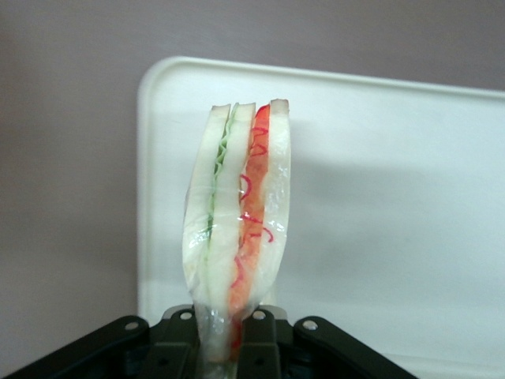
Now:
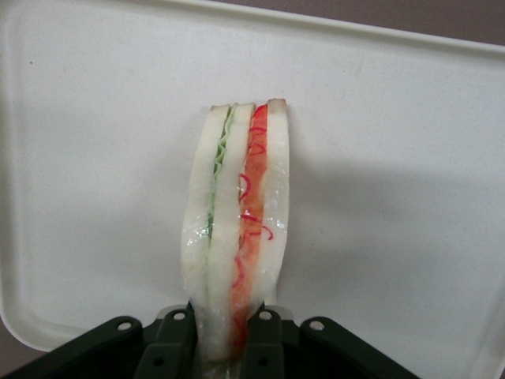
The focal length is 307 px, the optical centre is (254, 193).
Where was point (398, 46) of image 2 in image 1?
[471, 97]
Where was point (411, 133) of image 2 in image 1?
[480, 161]
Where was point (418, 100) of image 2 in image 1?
[486, 136]
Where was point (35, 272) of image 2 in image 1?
[167, 288]
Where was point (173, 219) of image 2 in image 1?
[288, 238]
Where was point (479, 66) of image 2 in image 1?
out of view
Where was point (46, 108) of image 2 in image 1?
[187, 155]
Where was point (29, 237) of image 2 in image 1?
[164, 260]
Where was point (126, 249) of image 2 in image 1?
hidden
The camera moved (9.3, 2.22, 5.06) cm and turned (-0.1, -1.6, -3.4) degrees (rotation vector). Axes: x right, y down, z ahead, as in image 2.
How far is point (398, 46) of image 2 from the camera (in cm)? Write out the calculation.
In image 1: (471, 97)
Lens distortion: small
With the camera's turn undone = (471, 97) rotated by (0.1, 1.6, 3.4) degrees = (490, 108)
Shift in x = 490 - 398 = 92 px
Pixels from centre = 490 - 254 = 236 px
Depth = (focal length * move right - pixels from centre * move ahead) / shift = (307 * 9.3 - 236 * 5.06) / 92 = (2855.1 - 1194.16) / 92 = 1660.94 / 92 = 18.1 cm
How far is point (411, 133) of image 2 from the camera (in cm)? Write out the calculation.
In image 1: (480, 161)
Lens distortion: small
With the camera's turn undone = (480, 161) rotated by (0.1, 1.6, 3.4) degrees = (495, 174)
Shift in x = 495 - 411 = 84 px
Pixels from centre = 495 - 254 = 241 px
Depth = (focal length * move right - pixels from centre * move ahead) / shift = (307 * 9.3 - 241 * 5.06) / 84 = (2855.1 - 1219.46) / 84 = 1635.64 / 84 = 19.5 cm
